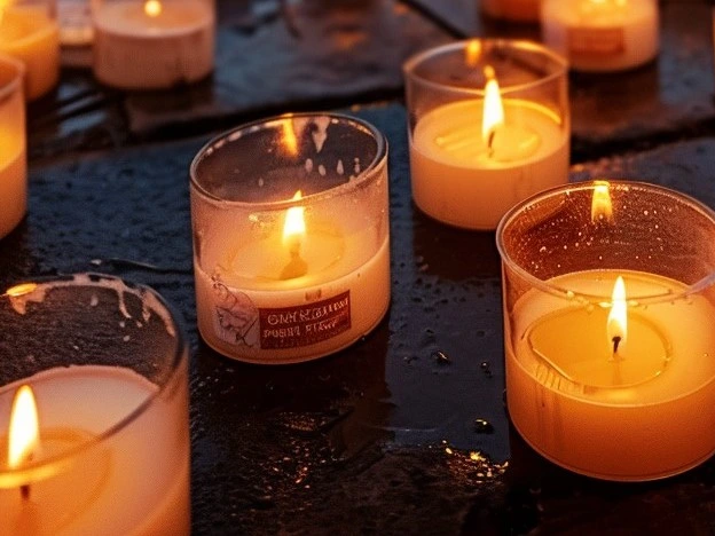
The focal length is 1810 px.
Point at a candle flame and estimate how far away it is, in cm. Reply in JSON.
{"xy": [23, 428], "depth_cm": 45.2}
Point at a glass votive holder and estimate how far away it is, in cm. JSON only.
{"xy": [618, 328], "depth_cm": 48.2}
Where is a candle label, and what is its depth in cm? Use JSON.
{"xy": [305, 323], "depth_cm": 53.5}
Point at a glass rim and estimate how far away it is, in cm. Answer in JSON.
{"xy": [629, 298], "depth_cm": 46.9}
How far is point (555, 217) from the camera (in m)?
0.525
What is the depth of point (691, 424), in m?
0.483
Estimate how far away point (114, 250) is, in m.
0.608
